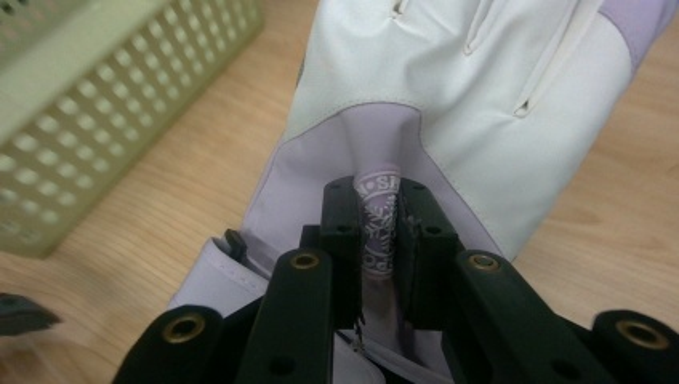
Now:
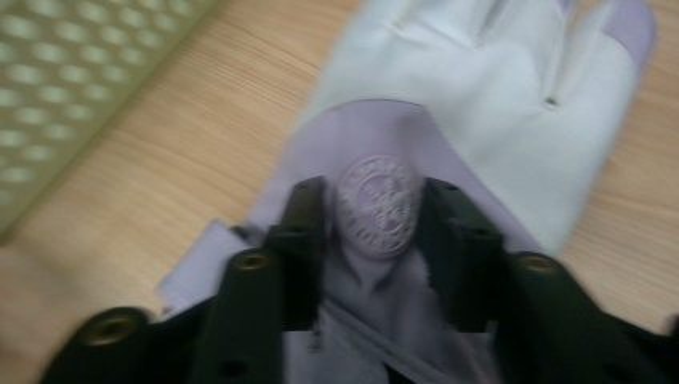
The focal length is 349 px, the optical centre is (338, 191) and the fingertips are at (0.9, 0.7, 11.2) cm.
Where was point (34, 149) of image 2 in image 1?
[79, 179]
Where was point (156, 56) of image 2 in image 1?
[176, 105]
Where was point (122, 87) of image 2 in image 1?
[148, 129]
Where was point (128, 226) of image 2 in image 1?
[155, 238]
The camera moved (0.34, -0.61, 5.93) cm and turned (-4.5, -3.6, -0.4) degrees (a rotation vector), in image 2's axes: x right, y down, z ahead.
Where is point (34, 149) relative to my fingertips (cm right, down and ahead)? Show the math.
Match in image 1: (79, 179)
Lens distortion: small
Corrected for the turn = (79, 179) rotated by (4.5, 3.6, 0.4) degrees = (110, 151)
Parallax in x = 110 - 34 = 76 px
Pixels from centre = 110 - 338 = -228 px
Depth = (focal length * move right - pixels from centre * move ahead) / parallax = (349 * 0.34 - (-228) * 5.93) / 76 = (118.66 - (-1352.04)) / 76 = 1470.7 / 76 = 19.4 cm
Right of the camera ~ -17.1 cm
Down from the camera ~ -2.3 cm
From the fingertips = (right, down, depth) - fingertips = (-17.1, -2.3, 19.4) - (0.9, 0.7, 11.2) = (-18.0, -3.0, 8.2) cm
If I closed now, would that point be between the fingertips? no
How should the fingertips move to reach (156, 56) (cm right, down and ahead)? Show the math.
Match in image 1: (176, 105)
Lens distortion: small
Corrected for the turn = (176, 105) rotated by (4.5, 3.6, 0.4) degrees = (199, 77)
Parallax in x = 199 - 156 = 43 px
Pixels from centre = 199 - 338 = -139 px
Depth = (focal length * move right - pixels from centre * move ahead) / parallax = (349 * 0.34 - (-139) * 5.93) / 43 = (118.66 - (-824.27)) / 43 = 942.93 / 43 = 21.9 cm
Right of the camera ~ -11.6 cm
Down from the camera ~ -8.5 cm
From the fingertips = (right, down, depth) - fingertips = (-11.6, -8.5, 21.9) - (0.9, 0.7, 11.2) = (-12.5, -9.2, 10.7) cm
If I closed now, would that point be between the fingertips? no
